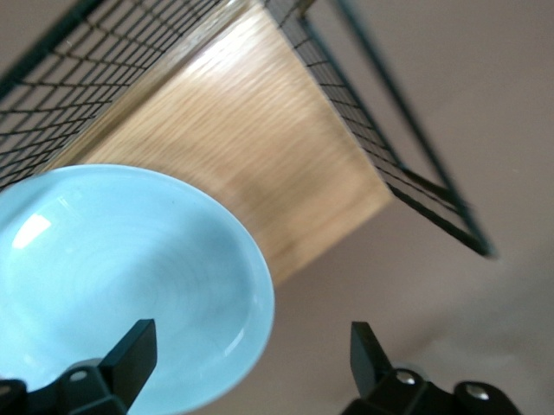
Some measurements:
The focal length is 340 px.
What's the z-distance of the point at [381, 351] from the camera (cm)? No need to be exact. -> 12 centimeters
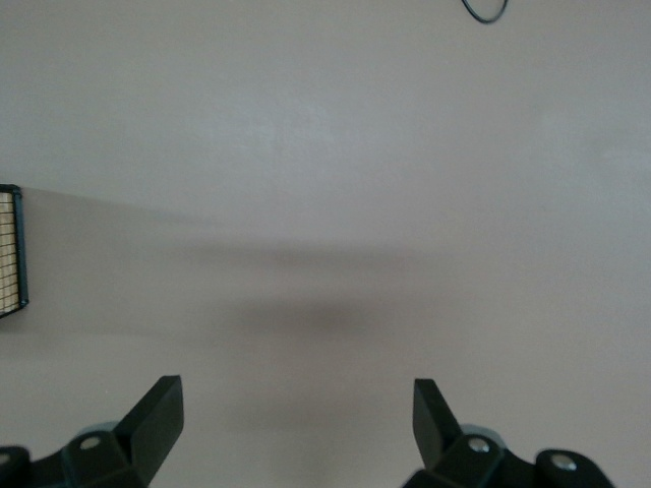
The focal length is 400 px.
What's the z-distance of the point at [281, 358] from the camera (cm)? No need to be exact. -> 55 centimeters
